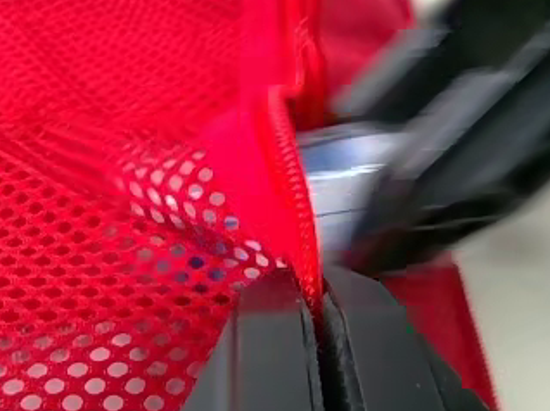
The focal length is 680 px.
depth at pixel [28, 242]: 13 centimetres.
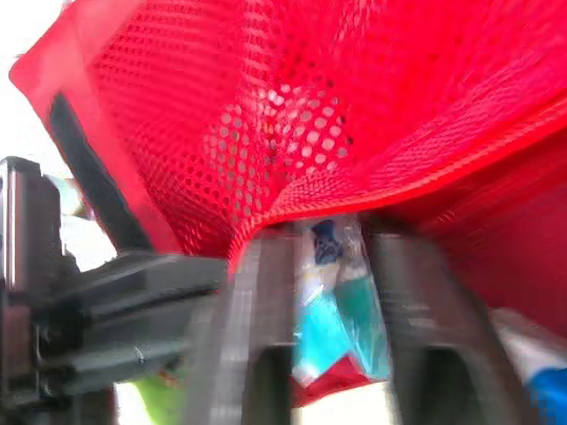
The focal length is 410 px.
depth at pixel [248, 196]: 15 centimetres.
